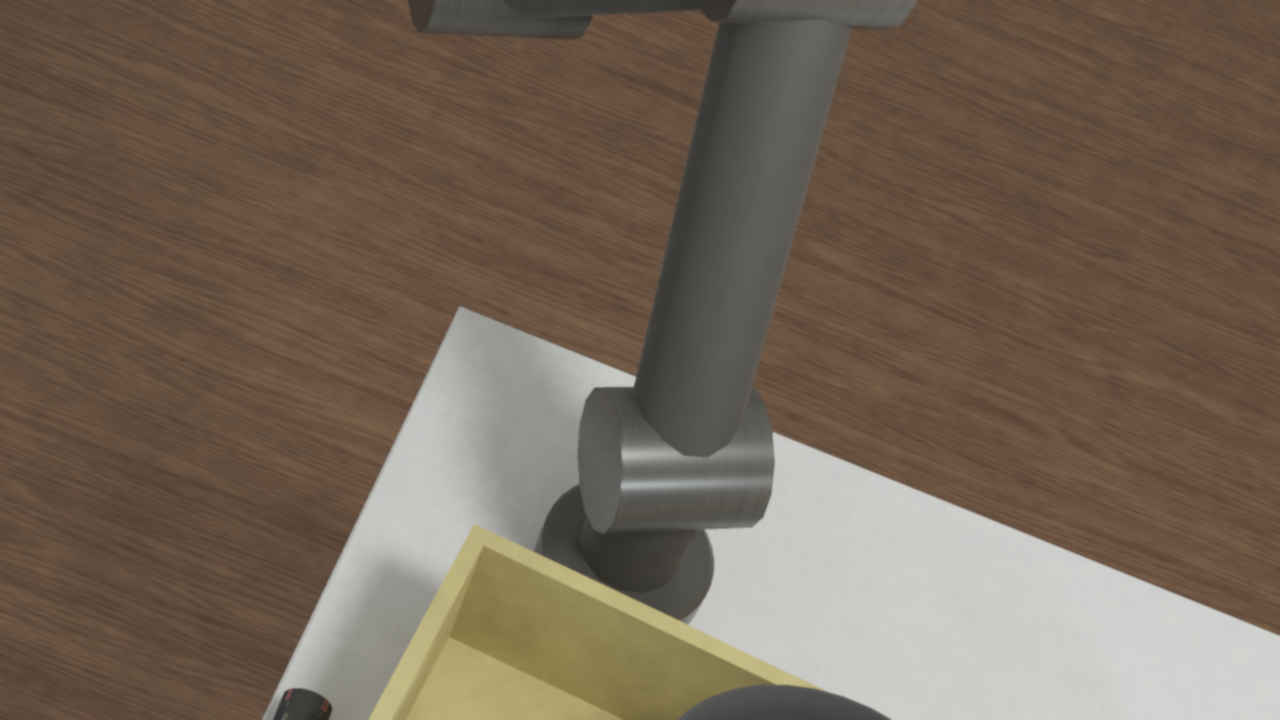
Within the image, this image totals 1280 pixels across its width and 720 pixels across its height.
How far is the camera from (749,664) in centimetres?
122.3

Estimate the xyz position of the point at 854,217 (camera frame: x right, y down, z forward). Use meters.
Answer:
(0.321, -0.213, 2.938)

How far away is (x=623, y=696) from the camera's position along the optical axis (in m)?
1.290

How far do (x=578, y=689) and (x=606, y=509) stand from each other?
0.460 feet

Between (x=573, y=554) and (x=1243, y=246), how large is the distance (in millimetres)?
2077

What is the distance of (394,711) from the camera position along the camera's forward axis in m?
1.140

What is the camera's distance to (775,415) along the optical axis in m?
2.665

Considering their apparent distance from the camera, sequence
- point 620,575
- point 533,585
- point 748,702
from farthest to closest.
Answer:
point 620,575
point 533,585
point 748,702

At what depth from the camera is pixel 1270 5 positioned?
3549mm

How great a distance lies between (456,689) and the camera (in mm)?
1291

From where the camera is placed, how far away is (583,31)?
1.243 m

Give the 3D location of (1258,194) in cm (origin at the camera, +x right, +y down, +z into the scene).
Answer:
(101.5, -27.1, 321.7)

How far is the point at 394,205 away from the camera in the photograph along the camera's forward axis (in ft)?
8.907

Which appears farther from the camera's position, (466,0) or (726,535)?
(726,535)

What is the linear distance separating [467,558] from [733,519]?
6.82 inches

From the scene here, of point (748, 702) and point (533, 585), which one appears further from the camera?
point (533, 585)

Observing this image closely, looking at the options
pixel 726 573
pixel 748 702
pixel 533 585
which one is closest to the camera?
pixel 748 702

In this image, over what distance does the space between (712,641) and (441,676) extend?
0.630ft

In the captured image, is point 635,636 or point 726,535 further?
point 726,535

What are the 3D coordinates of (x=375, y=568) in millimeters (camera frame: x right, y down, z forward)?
(-180, 142, 1334)

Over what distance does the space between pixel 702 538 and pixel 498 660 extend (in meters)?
0.170

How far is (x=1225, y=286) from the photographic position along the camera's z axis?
3060mm

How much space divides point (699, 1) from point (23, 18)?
1.914 metres
